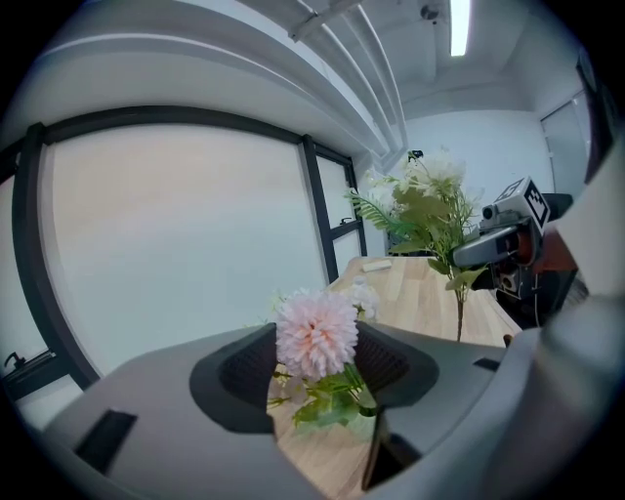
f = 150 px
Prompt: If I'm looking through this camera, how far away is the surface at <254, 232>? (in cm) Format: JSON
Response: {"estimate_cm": 81.3}

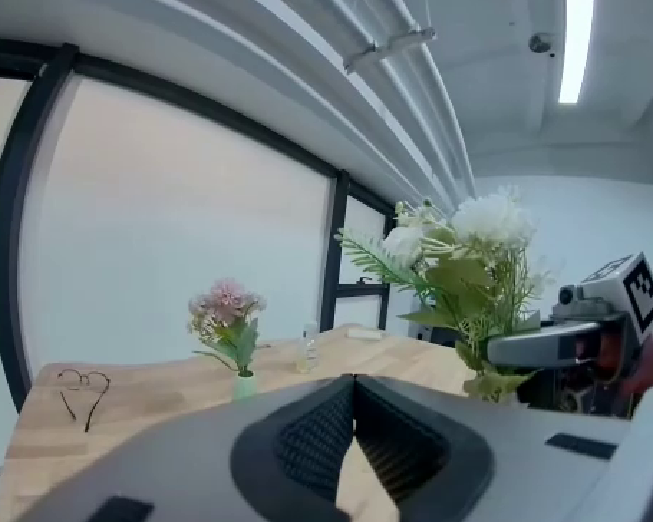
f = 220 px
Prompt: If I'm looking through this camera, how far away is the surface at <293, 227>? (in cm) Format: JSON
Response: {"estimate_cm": 134.4}

